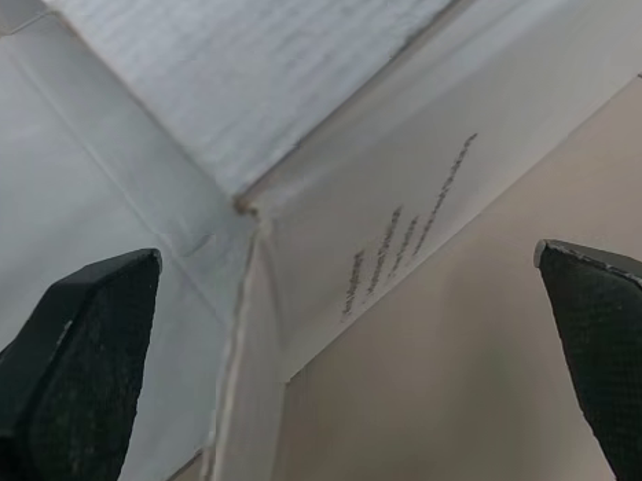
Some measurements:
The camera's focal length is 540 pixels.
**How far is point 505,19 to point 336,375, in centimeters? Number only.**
8.4

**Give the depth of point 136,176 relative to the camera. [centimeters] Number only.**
15.0

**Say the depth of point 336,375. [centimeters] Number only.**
12.2

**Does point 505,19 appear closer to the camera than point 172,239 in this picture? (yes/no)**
Yes

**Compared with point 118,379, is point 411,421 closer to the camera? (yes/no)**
No

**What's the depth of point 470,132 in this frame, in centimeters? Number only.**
8.6

